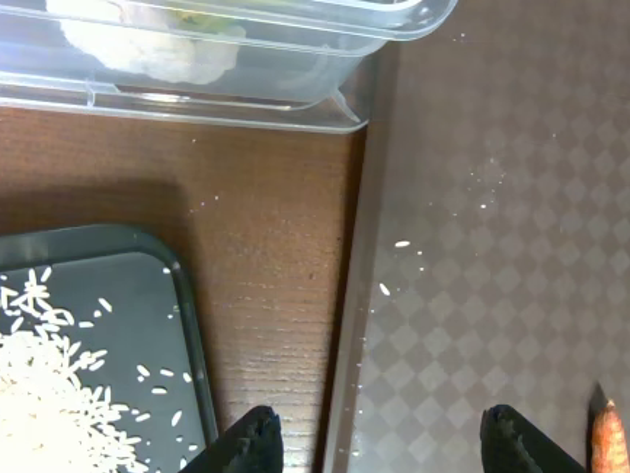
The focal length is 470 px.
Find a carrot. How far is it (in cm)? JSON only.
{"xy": [611, 470], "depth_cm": 24.6}
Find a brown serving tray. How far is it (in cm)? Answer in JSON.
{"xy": [585, 248], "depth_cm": 26.2}
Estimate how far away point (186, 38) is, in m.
0.14
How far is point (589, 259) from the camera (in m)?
0.26
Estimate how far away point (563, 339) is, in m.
0.26
